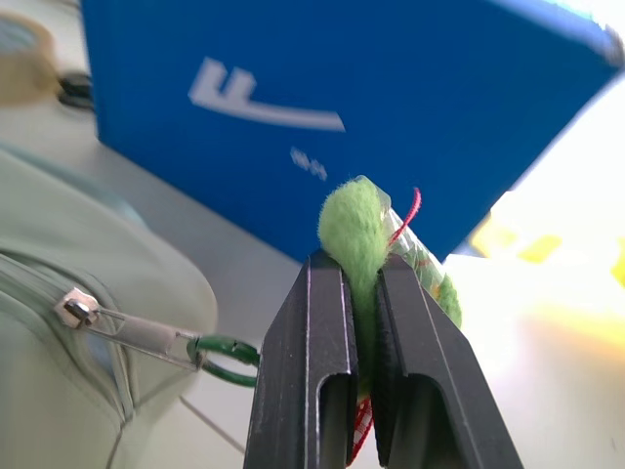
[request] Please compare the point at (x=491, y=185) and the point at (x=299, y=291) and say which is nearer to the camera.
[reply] The point at (x=299, y=291) sits closer.
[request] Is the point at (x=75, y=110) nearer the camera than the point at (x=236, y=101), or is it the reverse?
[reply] The closer one is the point at (x=236, y=101).
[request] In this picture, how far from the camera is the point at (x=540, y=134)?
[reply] Around 19.3 cm.
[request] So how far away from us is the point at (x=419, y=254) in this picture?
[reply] Depth: 10.7 cm.
